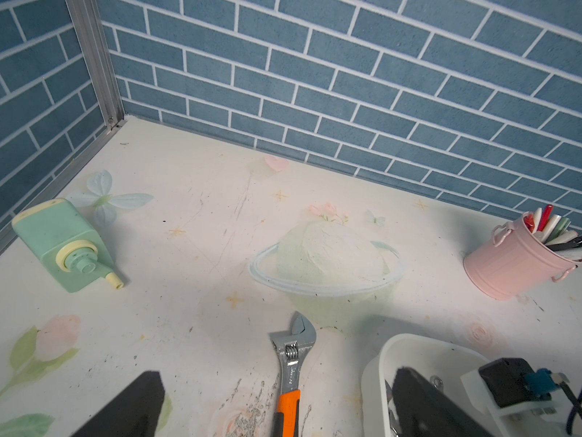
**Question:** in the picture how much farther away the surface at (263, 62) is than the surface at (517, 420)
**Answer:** 27.2 cm

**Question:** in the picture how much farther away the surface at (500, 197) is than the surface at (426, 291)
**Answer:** 21.2 cm

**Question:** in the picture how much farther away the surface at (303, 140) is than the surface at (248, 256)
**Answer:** 19.9 cm

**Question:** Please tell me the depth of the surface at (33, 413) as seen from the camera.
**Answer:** 20.1 cm

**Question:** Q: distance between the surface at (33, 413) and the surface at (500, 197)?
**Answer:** 88.1 cm

